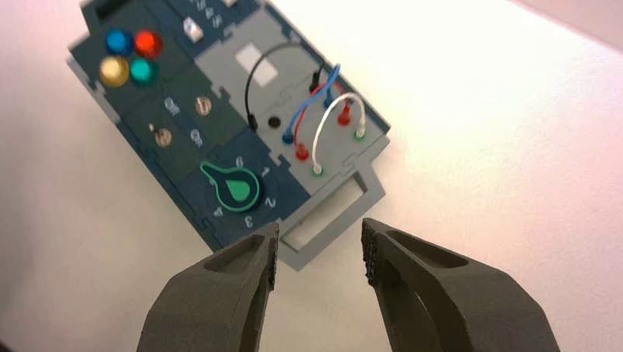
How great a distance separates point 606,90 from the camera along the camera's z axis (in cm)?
43.1

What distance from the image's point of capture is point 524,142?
423 millimetres

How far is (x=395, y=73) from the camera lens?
1.437ft

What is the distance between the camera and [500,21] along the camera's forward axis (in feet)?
1.47

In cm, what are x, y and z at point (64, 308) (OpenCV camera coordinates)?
(-30.8, 16.7, 40.3)

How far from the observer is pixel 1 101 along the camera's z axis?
0.44 m

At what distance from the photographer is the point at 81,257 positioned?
0.41 meters

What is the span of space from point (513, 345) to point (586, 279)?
0.44 meters

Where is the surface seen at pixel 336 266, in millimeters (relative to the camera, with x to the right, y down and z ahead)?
(30, 109, 400)

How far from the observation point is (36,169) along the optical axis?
0.43m

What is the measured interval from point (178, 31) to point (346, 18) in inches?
8.70

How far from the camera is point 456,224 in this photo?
408 mm

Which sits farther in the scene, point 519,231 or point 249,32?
point 519,231

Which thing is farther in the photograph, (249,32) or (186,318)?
(249,32)

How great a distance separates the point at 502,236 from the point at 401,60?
257 millimetres

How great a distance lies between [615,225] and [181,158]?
51.1 cm

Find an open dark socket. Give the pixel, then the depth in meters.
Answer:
(274, 122), 0.344 meters

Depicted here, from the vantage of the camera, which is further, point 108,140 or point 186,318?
point 108,140

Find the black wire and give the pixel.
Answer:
(247, 93)
